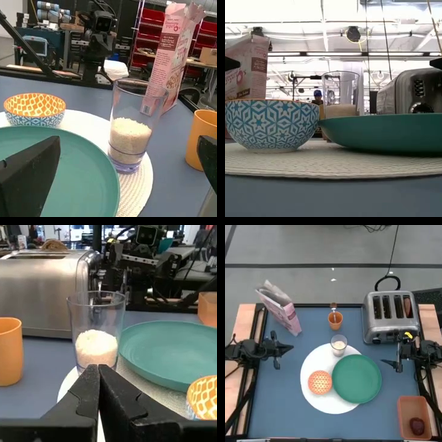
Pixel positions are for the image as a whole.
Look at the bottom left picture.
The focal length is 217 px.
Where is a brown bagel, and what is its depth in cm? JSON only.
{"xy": [54, 245], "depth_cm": 62.2}
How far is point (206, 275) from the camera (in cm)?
91.1
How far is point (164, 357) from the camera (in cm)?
44.6
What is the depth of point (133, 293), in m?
0.731
